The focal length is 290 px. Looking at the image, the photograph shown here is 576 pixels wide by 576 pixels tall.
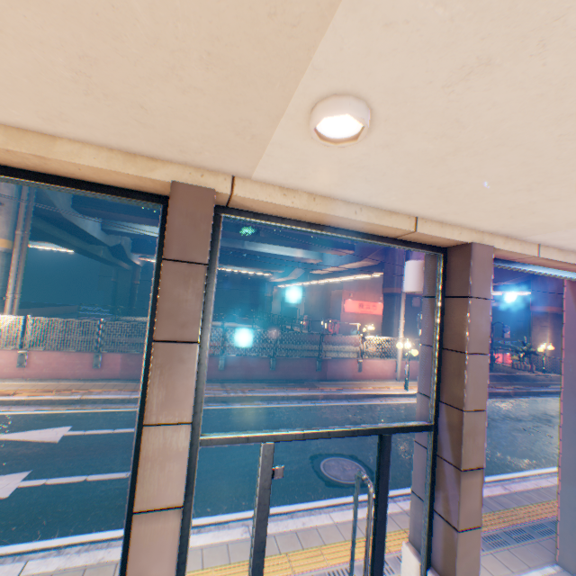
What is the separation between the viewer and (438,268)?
3227 mm

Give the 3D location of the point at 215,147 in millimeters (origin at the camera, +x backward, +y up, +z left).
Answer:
(-1826, 893, 459)

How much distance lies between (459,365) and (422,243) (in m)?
1.33

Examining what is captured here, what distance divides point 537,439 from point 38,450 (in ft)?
46.2

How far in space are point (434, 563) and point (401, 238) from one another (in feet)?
11.1

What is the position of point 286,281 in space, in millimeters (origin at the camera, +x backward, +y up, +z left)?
(-40469, 948, 190)

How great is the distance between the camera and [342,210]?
2521 millimetres

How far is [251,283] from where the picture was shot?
5759cm

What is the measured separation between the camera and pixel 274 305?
46.6 m

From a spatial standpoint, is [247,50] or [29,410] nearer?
[247,50]

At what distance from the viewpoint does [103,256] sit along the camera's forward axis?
87.4 feet

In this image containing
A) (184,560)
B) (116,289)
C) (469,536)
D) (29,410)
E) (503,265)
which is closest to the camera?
(184,560)

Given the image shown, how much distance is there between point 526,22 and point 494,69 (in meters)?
0.18

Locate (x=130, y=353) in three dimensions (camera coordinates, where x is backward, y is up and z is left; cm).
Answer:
(-1149, -260, 627)

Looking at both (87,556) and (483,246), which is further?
(87,556)

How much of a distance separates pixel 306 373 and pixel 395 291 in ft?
25.6

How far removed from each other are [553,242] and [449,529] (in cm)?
323

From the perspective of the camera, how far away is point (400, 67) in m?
1.12

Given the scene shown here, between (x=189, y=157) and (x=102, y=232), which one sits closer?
(x=189, y=157)

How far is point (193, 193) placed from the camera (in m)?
2.09

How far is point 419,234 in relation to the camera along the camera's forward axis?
2.84m

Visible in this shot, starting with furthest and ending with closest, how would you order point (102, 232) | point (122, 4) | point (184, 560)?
point (102, 232), point (184, 560), point (122, 4)

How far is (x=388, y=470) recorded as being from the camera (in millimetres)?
2900
